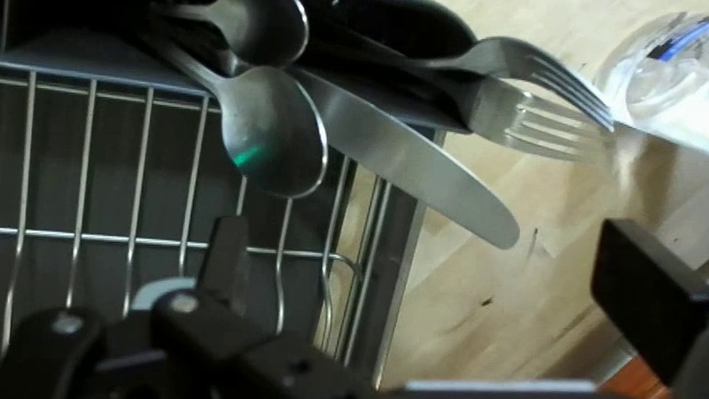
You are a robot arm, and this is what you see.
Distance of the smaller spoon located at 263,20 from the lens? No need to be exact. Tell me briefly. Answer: 23 cm from the camera.
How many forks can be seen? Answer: There are two forks.
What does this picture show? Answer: It shows metal cutlery sticking out of a dark holder beside a wire dish rack on a wooden surface.
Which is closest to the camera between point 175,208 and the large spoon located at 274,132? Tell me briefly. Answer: Looks like the large spoon located at 274,132.
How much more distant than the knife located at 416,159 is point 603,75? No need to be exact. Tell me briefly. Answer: Roughly 26 cm.
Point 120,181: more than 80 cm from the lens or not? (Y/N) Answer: N
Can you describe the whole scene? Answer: A wire rack sits over a dark tray on a light wooden surface, with spoons, forks and a knife fanned out at the top. A clear, shiny object is at the upper right. Black gripper parts show along the bottom and right edges.
